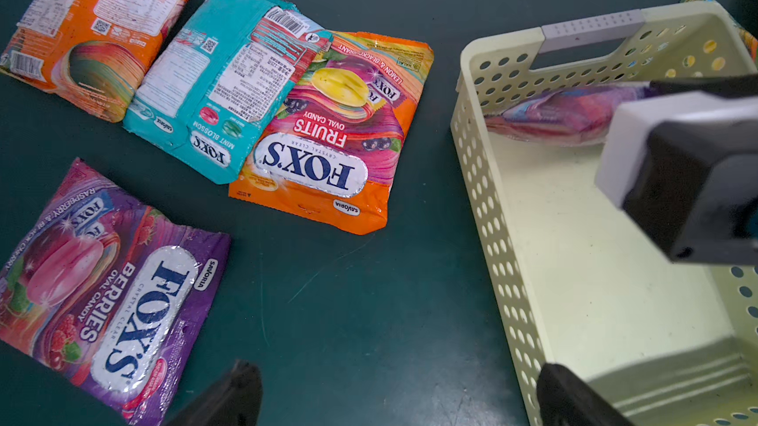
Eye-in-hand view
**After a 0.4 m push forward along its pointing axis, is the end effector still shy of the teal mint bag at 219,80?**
No

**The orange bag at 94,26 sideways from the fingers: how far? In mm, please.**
271 mm to the left, approximately.

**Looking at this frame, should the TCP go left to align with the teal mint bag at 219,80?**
Yes

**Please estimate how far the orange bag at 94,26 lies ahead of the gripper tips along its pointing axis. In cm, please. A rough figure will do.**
Something like 24 cm.

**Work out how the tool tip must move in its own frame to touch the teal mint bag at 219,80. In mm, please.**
Shift 151 mm to the left, 68 mm up and 207 mm forward.

